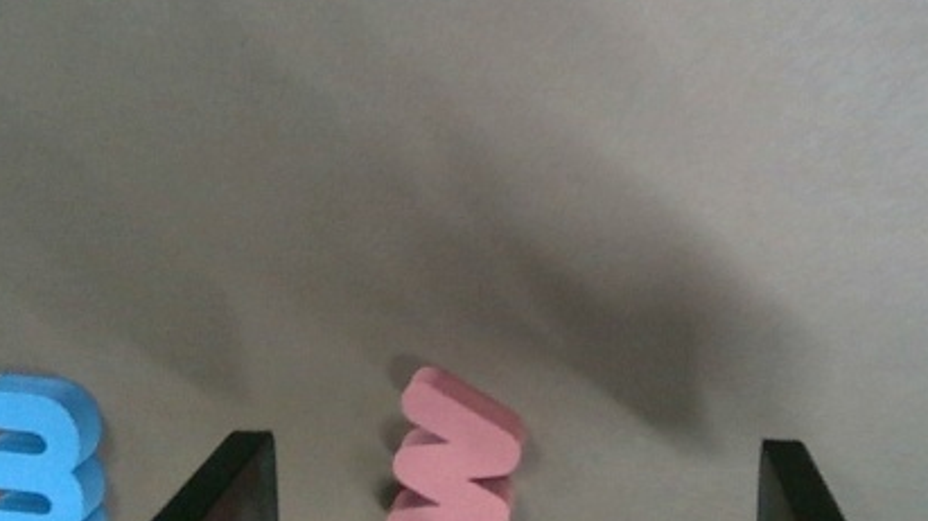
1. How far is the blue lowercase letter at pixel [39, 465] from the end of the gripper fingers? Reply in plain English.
From the fingertips, the distance to the blue lowercase letter at pixel [39, 465] comes to 99 millimeters.
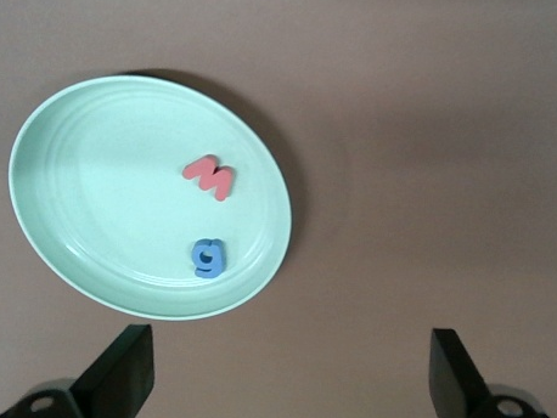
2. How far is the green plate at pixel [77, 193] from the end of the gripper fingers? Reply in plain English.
From the fingertips, the distance to the green plate at pixel [77, 193] comes to 258 millimeters.
